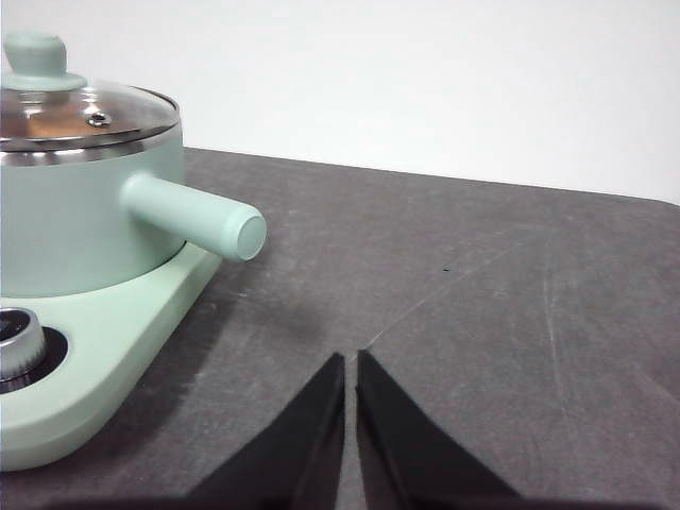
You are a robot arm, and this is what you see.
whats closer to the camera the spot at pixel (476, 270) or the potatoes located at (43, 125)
The potatoes located at (43, 125)

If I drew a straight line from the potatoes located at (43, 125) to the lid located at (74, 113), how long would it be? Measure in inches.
0.9 in

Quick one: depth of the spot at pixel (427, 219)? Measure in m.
0.571 m

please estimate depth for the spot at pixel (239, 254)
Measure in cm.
25.2 cm

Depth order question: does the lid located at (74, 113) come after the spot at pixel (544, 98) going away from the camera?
No

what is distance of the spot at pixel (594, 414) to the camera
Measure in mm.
312 mm

